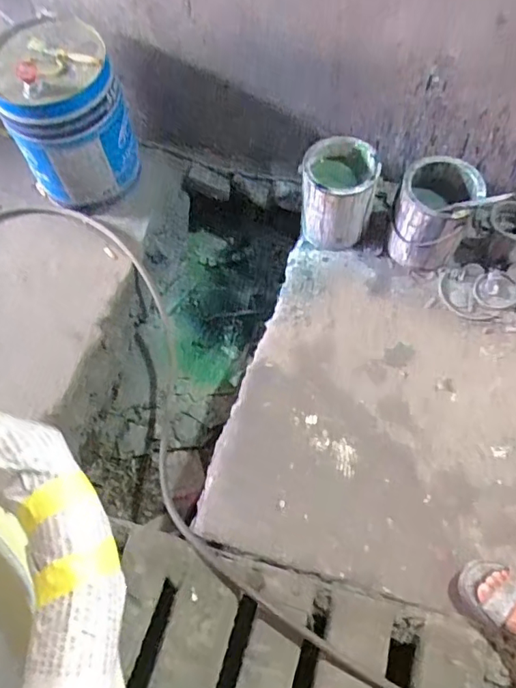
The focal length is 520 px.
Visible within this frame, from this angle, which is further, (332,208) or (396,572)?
(332,208)

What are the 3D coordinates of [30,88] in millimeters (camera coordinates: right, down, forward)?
(-465, -523, 1072)

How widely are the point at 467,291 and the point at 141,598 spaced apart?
0.945 metres

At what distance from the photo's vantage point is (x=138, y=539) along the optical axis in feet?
3.312

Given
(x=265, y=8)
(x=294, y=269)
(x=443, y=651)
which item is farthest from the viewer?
(x=294, y=269)

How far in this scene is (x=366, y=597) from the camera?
94.8cm

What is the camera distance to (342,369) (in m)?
1.126

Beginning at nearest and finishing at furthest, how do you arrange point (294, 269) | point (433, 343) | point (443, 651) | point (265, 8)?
point (443, 651) < point (265, 8) < point (433, 343) < point (294, 269)

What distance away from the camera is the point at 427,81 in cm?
109.9

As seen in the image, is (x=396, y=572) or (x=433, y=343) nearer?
(x=396, y=572)

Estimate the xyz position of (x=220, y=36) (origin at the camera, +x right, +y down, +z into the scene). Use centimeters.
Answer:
(-8.1, -66.0, 112.5)

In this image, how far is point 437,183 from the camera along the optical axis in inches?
46.94

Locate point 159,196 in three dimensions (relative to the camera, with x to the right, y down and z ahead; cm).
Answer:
(-27.9, -41.7, 148.1)

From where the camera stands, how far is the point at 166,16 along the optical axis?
1.128 metres

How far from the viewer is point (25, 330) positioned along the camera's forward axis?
3.995ft

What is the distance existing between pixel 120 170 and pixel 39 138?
0.651 ft

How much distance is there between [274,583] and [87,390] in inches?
25.07

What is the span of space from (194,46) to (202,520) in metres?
1.018

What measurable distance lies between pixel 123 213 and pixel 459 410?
0.995 m

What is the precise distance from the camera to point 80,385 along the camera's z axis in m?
1.266

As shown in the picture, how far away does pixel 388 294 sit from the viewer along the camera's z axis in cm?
122.3

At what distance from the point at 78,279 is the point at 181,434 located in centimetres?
45.8

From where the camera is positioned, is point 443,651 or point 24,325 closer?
point 443,651
